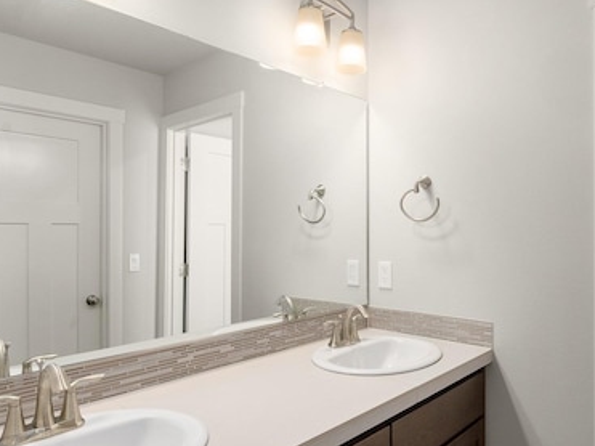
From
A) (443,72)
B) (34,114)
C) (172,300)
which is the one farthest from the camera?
(443,72)

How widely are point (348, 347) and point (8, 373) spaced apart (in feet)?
3.39

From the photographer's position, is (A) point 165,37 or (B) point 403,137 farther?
(B) point 403,137

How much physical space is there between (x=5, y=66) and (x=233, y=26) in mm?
694

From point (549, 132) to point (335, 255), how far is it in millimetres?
942

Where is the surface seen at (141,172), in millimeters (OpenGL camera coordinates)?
(-446, 145, -1420)

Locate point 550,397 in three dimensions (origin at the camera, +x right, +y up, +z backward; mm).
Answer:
(866, -594, -1464)

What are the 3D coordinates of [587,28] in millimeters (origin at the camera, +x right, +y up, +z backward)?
(943, 631, -1413)

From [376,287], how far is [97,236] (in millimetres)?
1153

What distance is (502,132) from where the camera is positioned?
1.61 metres

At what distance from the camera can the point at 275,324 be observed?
1719 mm

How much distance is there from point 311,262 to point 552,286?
2.96ft

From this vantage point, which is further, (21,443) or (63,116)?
(63,116)

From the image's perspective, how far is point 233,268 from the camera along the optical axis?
168 centimetres

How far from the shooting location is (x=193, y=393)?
129 cm

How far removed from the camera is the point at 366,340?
179cm

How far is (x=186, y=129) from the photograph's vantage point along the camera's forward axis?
4.99 ft

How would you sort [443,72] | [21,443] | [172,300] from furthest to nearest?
[443,72]
[172,300]
[21,443]

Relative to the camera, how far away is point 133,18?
135 cm

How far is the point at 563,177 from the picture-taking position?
146cm

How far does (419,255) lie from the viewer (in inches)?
72.9

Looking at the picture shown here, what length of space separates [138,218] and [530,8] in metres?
1.48
